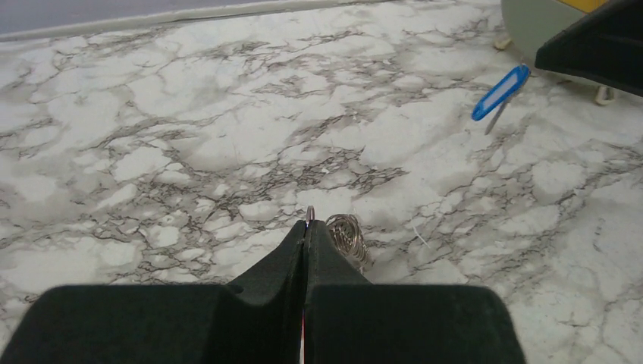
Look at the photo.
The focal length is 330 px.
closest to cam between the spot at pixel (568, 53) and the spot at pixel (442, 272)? the spot at pixel (568, 53)
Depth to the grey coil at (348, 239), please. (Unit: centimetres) 31.4 centimeters
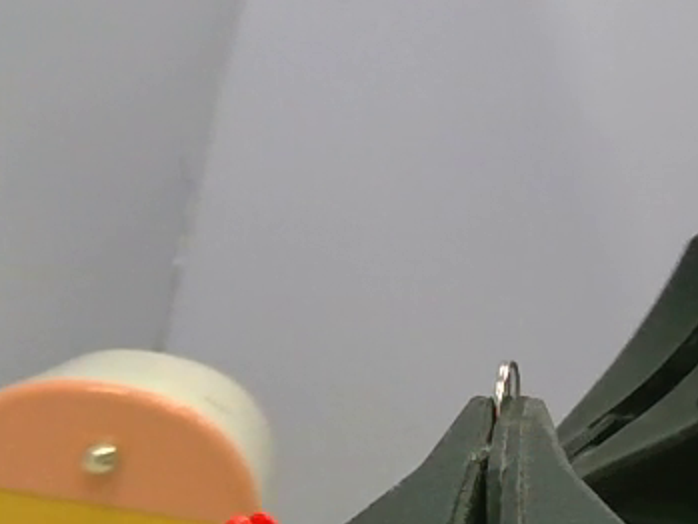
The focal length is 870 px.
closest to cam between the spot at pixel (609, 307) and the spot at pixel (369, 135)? the spot at pixel (609, 307)
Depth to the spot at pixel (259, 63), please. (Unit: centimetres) 101.0 centimeters
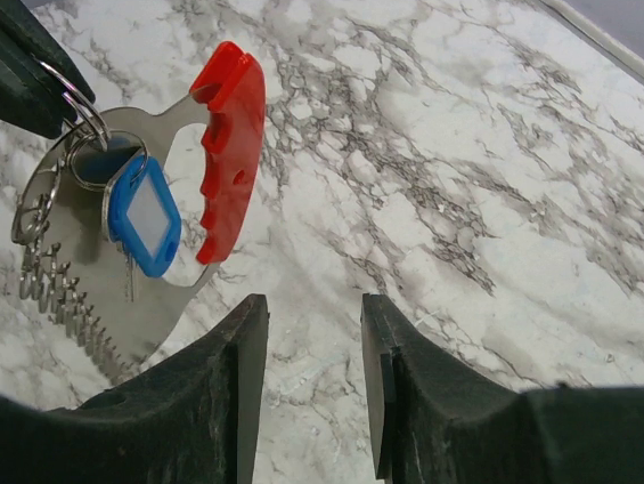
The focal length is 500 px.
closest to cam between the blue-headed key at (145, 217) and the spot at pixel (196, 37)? the blue-headed key at (145, 217)
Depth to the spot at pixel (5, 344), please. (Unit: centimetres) 37.8 centimeters
